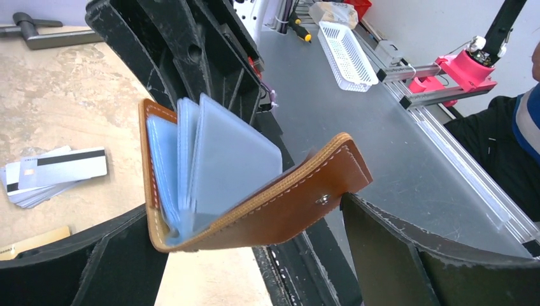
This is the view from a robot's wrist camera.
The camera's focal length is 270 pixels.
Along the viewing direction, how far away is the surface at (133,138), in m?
0.481 m.
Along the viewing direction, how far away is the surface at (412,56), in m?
2.592 m.
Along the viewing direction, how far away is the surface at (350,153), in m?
0.101 m.
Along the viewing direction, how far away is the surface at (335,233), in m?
0.464 m.
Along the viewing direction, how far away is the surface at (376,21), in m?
2.855 m.
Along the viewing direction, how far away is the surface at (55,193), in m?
0.391 m.
